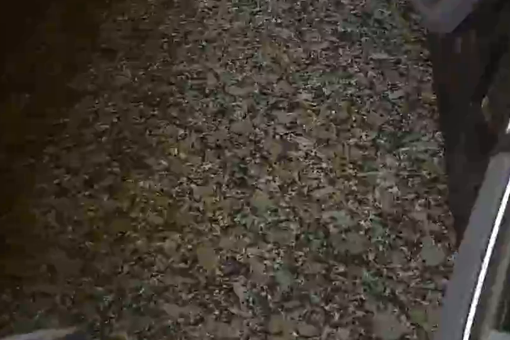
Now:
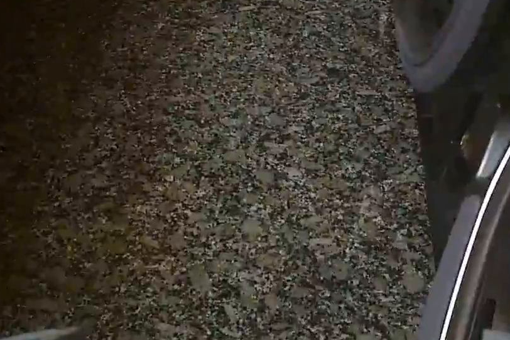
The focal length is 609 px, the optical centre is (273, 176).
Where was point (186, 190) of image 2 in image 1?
[191, 163]
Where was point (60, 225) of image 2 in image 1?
[60, 203]
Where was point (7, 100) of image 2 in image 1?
[4, 75]
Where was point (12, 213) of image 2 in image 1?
[10, 192]
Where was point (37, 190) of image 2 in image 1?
[36, 168]
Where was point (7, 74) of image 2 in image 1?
[3, 48]
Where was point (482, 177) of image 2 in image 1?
out of view
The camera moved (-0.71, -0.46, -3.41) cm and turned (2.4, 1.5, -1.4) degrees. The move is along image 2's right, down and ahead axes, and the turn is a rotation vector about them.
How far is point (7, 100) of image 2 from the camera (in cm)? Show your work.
Same point in image 1: (4, 75)
Lens distortion: too large to triangulate
Estimated depth ≈ 69.8 cm
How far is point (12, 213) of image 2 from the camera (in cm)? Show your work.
Same point in image 1: (10, 192)
Lens distortion: too large to triangulate
Estimated depth ≈ 60.3 cm
